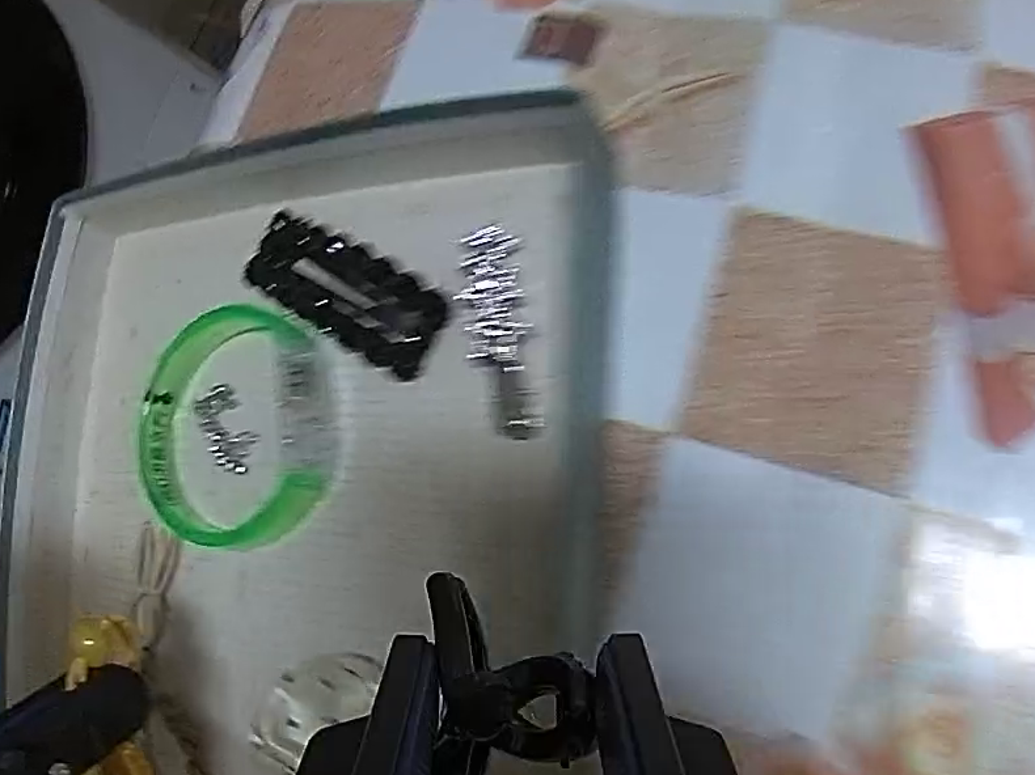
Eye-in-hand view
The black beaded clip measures 2.9 cm across.
